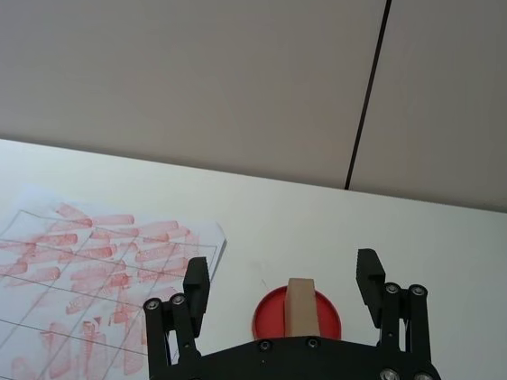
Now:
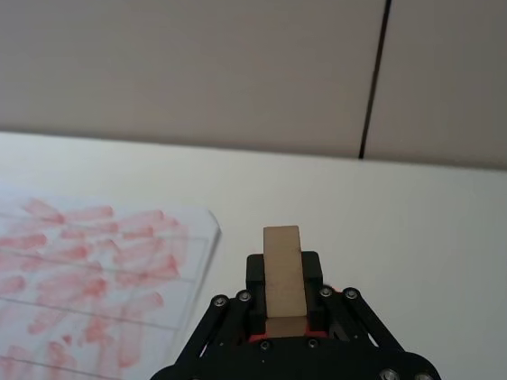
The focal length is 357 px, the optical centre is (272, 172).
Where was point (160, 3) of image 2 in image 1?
[191, 51]
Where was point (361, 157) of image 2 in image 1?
[346, 188]
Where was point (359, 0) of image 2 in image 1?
[351, 63]
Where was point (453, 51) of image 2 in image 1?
[423, 108]
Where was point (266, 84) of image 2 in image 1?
[272, 121]
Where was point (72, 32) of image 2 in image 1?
[114, 67]
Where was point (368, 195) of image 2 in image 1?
[351, 219]
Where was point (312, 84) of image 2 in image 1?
[310, 124]
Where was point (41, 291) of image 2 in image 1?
[75, 280]
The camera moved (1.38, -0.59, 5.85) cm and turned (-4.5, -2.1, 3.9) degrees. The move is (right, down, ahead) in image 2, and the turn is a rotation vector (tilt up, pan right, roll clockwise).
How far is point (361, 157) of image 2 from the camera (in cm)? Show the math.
In image 1: (346, 188)
Lens distortion: small
Corrected for the turn = (346, 188) rotated by (4.5, 2.1, -3.9) degrees = (360, 154)
Disparity in y = 154 − 157 = -3 px, too small to triangulate
Depth ≈ 34.4 cm
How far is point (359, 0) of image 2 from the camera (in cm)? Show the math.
In image 1: (351, 63)
Lens distortion: small
Corrected for the turn = (351, 63) rotated by (4.5, 2.1, -3.9) degrees = (358, 25)
Disparity in y = 25 − 0 = 25 px
Pixels from centre = 25 − 172 = -147 px
Depth = (focal length × move down − pixels from centre × move ahead) / disparity = (357 × (-0.59) − (-147) × 5.85) / 25 = (-210.63 − (-859.95)) / 25 = 649.32 / 25 = 26.0 cm
